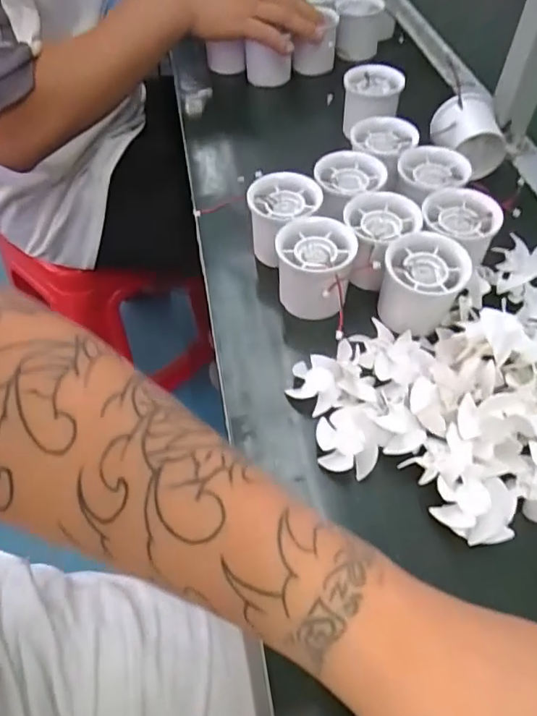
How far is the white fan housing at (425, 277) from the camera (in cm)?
37.7
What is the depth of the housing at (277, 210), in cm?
43.3
